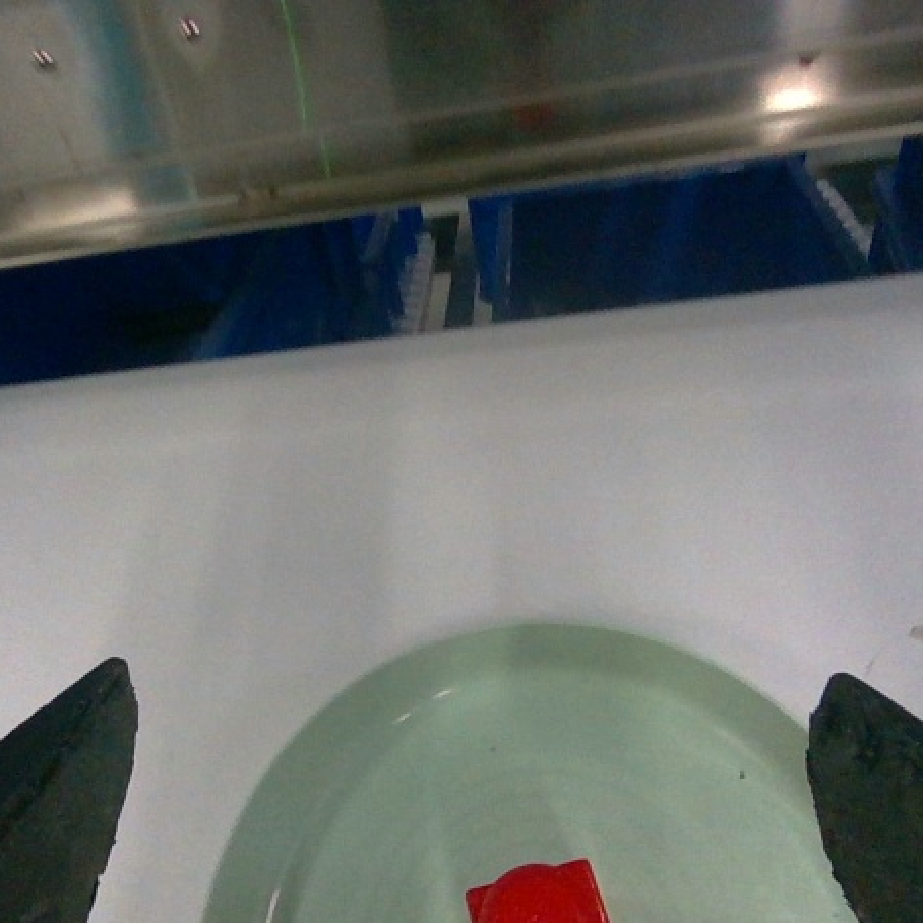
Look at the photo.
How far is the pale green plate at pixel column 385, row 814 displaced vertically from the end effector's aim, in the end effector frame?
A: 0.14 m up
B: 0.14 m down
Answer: B
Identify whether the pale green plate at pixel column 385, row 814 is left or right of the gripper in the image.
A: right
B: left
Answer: B
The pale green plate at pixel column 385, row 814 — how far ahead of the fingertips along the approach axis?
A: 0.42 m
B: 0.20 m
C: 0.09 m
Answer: C
